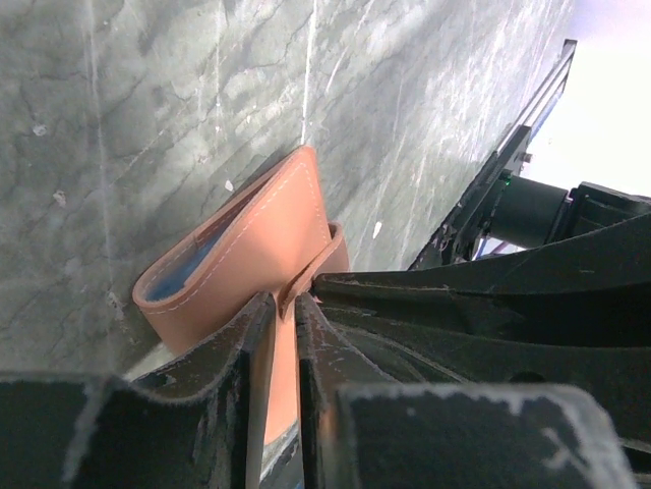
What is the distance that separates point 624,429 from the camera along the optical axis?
88 millimetres

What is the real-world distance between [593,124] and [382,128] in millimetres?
554

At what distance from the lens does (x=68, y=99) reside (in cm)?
8.7

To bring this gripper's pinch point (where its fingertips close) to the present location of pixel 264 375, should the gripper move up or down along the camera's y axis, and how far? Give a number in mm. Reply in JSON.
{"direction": "down", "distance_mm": 21}

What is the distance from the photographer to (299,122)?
15.5cm

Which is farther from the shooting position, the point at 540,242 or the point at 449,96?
the point at 540,242

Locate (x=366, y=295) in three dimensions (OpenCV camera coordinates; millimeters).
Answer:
(14, 18, 154)

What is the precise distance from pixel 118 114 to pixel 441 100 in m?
0.207

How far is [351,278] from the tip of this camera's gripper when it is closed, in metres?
0.026

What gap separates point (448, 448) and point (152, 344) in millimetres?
120

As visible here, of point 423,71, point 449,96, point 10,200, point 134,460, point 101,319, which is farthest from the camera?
point 449,96

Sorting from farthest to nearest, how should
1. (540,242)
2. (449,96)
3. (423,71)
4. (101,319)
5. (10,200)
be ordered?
(540,242) → (449,96) → (423,71) → (101,319) → (10,200)

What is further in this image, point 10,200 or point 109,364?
point 109,364

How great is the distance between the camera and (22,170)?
84mm

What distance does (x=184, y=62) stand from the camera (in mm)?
107

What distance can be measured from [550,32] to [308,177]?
1.353ft

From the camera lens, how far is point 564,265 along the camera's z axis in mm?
119

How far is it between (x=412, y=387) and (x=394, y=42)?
18.6cm

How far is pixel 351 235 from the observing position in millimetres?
223

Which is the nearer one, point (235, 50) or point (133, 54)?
point (133, 54)

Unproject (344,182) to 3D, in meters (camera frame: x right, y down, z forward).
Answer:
(0.008, -0.027, 0.197)

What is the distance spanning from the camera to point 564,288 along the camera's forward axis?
116 millimetres

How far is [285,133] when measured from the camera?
0.493 feet

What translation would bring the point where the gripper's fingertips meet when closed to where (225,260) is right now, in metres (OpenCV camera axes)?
(-0.014, -0.014, -0.023)

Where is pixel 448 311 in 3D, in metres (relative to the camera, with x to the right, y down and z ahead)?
(0.038, 0.021, 0.140)

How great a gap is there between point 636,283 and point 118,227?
0.124m

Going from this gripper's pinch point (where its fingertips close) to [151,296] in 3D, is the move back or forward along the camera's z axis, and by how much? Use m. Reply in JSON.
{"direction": "back", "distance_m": 0.031}
